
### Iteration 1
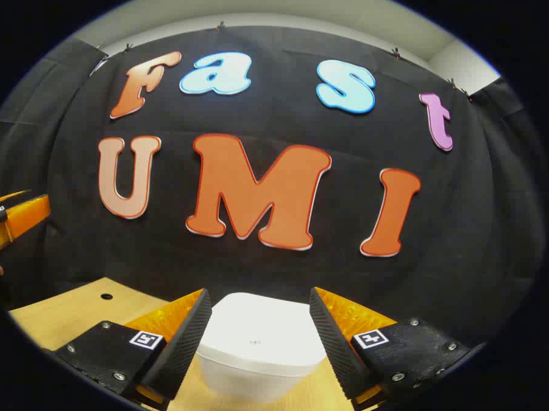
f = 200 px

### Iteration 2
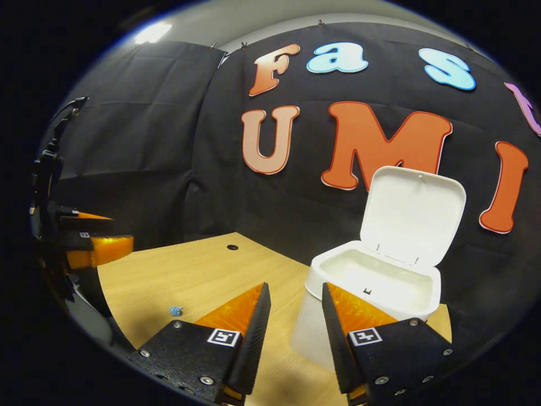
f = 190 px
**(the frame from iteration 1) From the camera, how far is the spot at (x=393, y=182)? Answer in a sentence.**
The distance between the lens and the spot at (x=393, y=182) is 498 millimeters.

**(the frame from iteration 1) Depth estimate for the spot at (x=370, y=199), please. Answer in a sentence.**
The z-distance from the camera to the spot at (x=370, y=199) is 505 millimeters.

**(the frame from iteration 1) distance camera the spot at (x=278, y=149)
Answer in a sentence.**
The photo places the spot at (x=278, y=149) at a depth of 488 millimeters.

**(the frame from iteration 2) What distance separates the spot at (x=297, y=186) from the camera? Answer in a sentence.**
As far as I can tell, the spot at (x=297, y=186) is 631 millimeters from the camera.

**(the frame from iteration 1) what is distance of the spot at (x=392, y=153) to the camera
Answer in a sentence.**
The z-distance from the camera to the spot at (x=392, y=153) is 494 millimeters.

